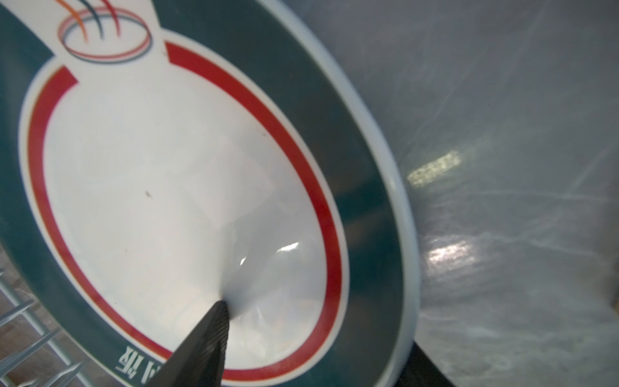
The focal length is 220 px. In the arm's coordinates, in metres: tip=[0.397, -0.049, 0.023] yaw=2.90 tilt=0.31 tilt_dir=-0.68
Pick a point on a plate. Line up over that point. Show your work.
Plate: at (201, 176)
Spot straight below the gripper: (299, 311)
Gap right in the image ≈ -0.034 m
Gap up in the image ≈ 0.057 m
Image right, in the arm's axes = (cos(yaw), sin(yaw)) = (cos(2.90), sin(2.90)) = (-0.971, 0.239)
Image up, in the arm's axes = (-sin(yaw), cos(yaw)) = (-0.239, -0.971)
Move = gap right × image right + gap up × image up = -0.034 × (-0.971, 0.239) + 0.057 × (-0.239, -0.971) = (0.019, -0.063) m
New position = tip + move = (0.397, -0.049) + (0.019, -0.063) = (0.416, -0.112) m
Distance to move = √(0.019² + (-0.063)²) = 0.066 m
Already lined up (within 0.02 m)? 0.066 ≥ 0.02, so no
